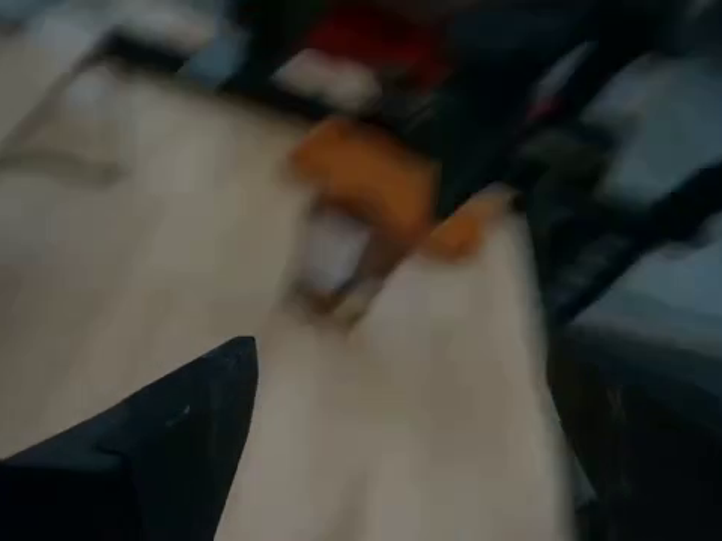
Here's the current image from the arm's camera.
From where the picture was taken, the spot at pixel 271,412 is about 35.8 cm away.
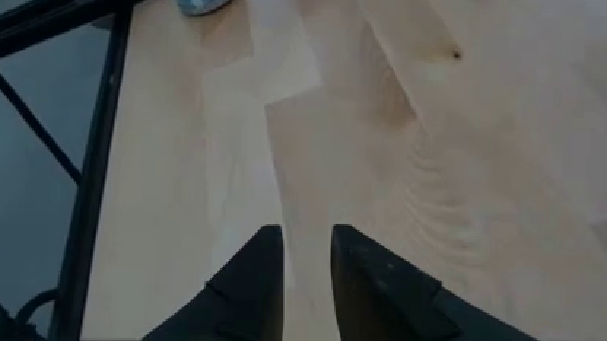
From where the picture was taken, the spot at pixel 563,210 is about 21.8 cm away.
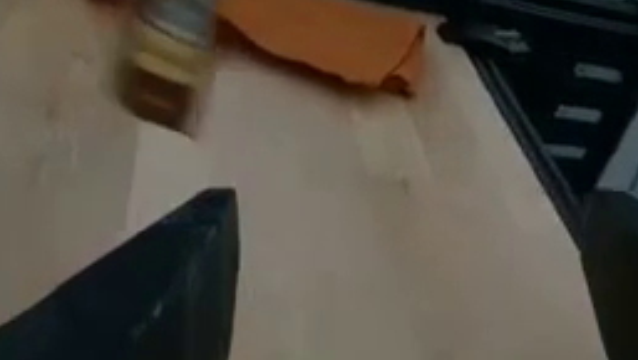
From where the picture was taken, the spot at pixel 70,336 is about 6.8 cm away.
